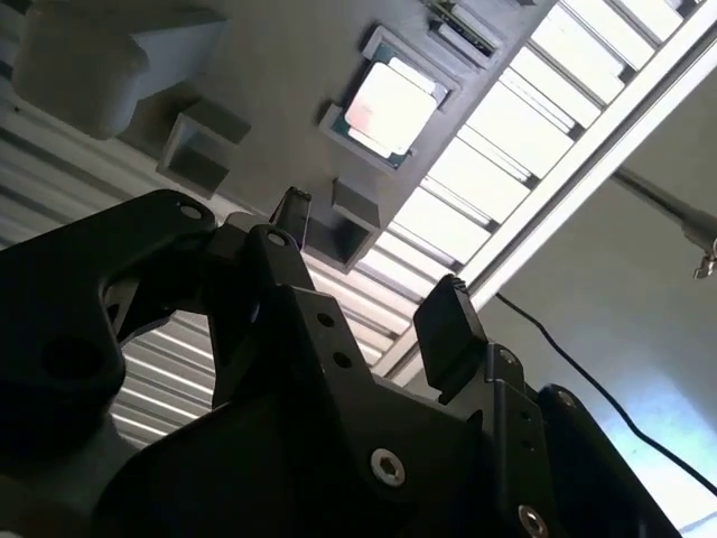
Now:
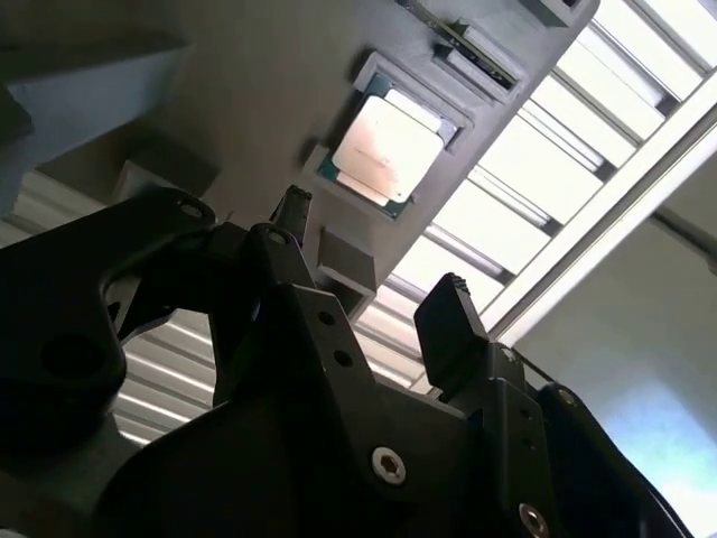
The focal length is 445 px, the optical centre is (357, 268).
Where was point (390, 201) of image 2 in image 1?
[392, 153]
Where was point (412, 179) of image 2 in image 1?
[411, 135]
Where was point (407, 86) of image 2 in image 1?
[406, 55]
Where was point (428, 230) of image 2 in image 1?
[424, 182]
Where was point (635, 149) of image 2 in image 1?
[600, 112]
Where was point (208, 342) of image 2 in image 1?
hidden
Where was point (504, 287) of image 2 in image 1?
[491, 235]
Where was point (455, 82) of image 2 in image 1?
[446, 52]
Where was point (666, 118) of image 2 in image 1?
[625, 85]
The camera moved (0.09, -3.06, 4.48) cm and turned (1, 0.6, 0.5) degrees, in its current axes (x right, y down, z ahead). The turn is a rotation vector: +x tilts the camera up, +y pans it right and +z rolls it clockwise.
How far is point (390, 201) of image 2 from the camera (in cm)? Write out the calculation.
Match in image 1: (392, 153)
Lens distortion: small
With the camera's turn undone = (392, 153) rotated by (-1, -0.6, -0.5) degrees = (386, 161)
Parallax in y = 161 − 201 = -40 px
Pixels from centre = 161 − 268 = -107 px
Depth = (focal length × move down − pixels from centre × move ahead) ÷ parallax = (445 × (-3.06) − (-107) × 4.48) ÷ (-40) = (-1361.7 − (-479.36)) ÷ (-40) = -882.34 ÷ (-40) = 22.1 cm
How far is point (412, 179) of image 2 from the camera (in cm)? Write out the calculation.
Match in image 1: (411, 135)
Lens distortion: small
With the camera's turn undone = (411, 135) rotated by (-1, -0.6, -0.5) degrees = (405, 143)
Parallax in y = 143 − 179 = -36 px
Pixels from centre = 143 − 268 = -125 px
Depth = (focal length × move down − pixels from centre × move ahead) ÷ parallax = (445 × (-3.06) − (-125) × 4.48) ÷ (-36) = (-1361.7 − (-560)) ÷ (-36) = -801.7 ÷ (-36) = 22.3 cm
